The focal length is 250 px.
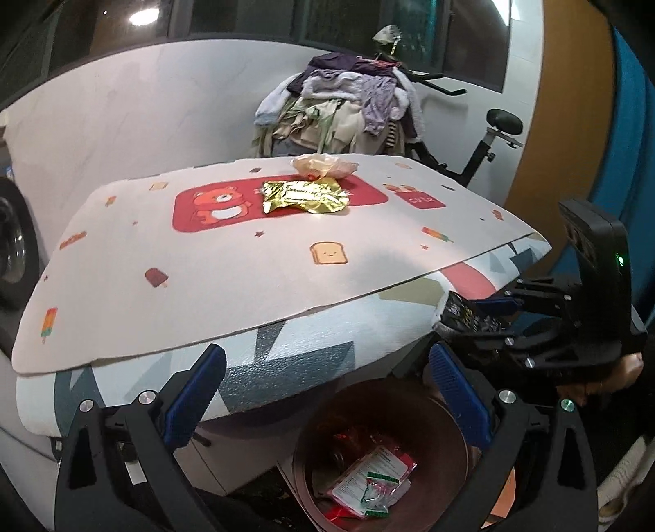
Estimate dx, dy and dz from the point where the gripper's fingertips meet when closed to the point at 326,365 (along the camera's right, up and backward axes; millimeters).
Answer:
(1, -40, -64)

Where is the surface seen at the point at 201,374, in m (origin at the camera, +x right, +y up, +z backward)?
(-0.049, -0.041, -0.086)

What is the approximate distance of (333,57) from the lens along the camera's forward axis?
3.064 ft

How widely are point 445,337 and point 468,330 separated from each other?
2.1cm

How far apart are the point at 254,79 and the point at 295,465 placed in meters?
1.422

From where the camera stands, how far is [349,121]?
33.31 inches

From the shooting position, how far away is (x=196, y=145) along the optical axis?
3.207ft

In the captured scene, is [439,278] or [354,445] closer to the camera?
[439,278]

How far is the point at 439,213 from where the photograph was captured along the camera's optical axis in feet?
1.416

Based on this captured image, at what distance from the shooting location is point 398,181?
1.803 ft

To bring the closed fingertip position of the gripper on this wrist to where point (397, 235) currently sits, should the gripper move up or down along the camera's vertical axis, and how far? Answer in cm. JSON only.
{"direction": "up", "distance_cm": 8.7}

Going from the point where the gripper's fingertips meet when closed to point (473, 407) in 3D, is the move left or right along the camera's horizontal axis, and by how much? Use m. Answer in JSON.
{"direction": "right", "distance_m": 0.051}

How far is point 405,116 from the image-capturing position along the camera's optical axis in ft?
3.029

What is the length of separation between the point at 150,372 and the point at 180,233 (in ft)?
0.662

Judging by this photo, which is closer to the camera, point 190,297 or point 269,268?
point 190,297

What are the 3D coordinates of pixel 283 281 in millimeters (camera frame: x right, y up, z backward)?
(-43, -9, -253)

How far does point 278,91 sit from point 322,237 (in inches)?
42.09

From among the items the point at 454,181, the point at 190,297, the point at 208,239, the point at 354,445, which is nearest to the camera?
the point at 190,297

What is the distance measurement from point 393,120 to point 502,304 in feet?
3.261

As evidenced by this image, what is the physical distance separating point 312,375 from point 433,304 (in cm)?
15.2

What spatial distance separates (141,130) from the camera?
74.5cm

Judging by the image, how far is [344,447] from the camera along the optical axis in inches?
14.88

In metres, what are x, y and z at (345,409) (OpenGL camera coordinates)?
(0.032, -0.215, -0.353)

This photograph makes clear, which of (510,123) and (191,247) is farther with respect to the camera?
(510,123)

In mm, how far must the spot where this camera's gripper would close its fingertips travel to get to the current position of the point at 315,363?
74

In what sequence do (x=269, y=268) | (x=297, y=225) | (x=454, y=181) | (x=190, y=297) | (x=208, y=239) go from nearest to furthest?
(x=190, y=297) → (x=269, y=268) → (x=208, y=239) → (x=297, y=225) → (x=454, y=181)

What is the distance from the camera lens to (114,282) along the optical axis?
8.45 inches
